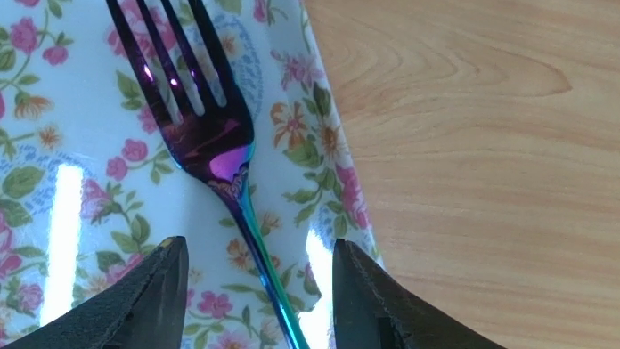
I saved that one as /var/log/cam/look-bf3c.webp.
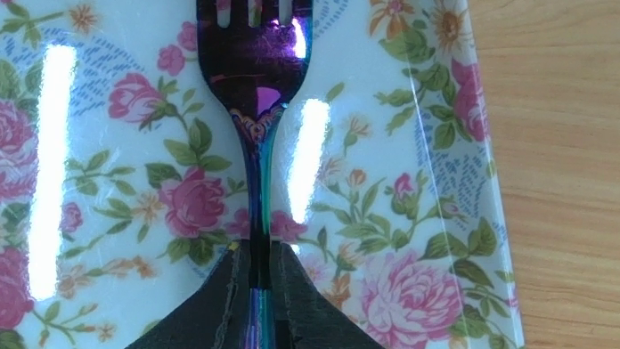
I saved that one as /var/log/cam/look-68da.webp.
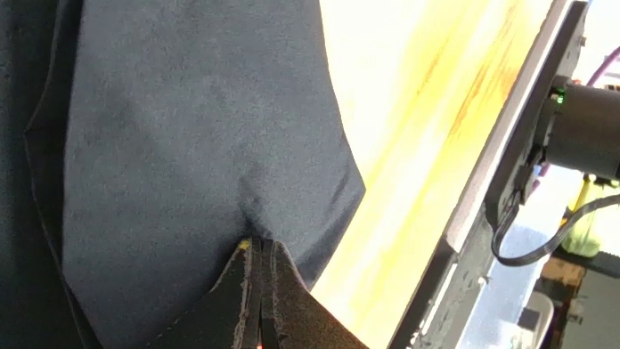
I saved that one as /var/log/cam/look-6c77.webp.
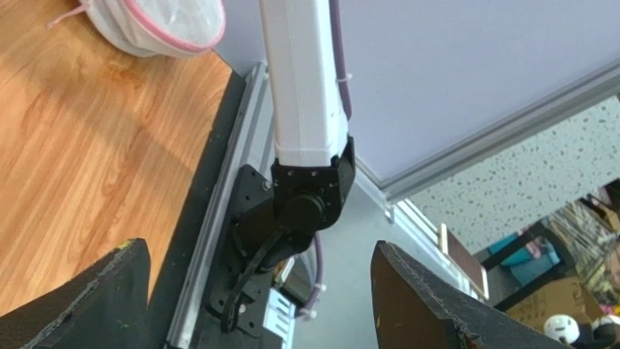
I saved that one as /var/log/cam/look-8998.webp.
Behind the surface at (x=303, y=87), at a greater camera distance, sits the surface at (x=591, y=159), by 211.8 cm.
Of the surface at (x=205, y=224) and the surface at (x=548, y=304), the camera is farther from the surface at (x=548, y=304).
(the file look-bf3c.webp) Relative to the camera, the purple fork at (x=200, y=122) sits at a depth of 16.7 cm.
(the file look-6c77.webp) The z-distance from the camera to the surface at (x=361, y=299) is 24.9 cm.
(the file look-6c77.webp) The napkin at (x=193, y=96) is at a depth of 11.1 cm.
